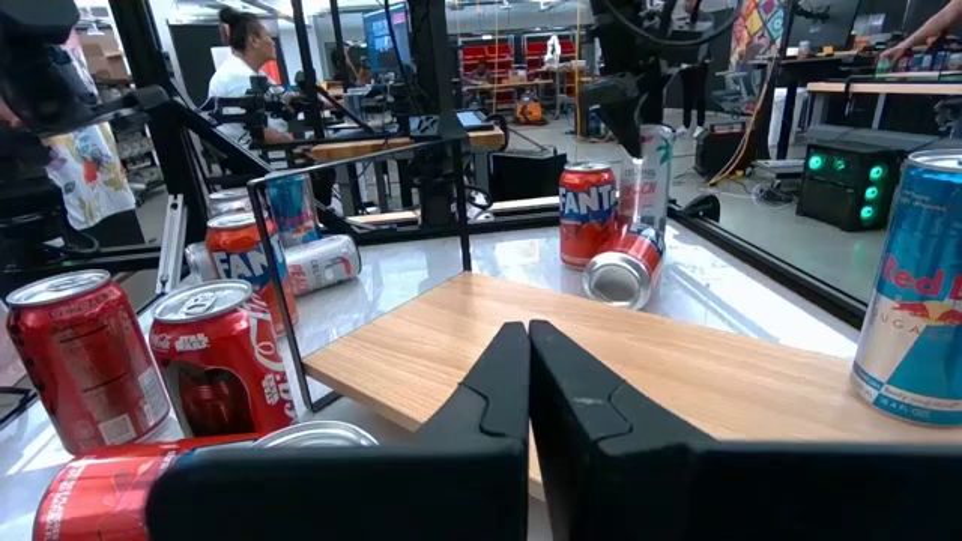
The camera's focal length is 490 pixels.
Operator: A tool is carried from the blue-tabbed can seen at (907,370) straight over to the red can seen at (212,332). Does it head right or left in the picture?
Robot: left
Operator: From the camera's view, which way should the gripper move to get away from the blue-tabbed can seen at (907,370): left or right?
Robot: left
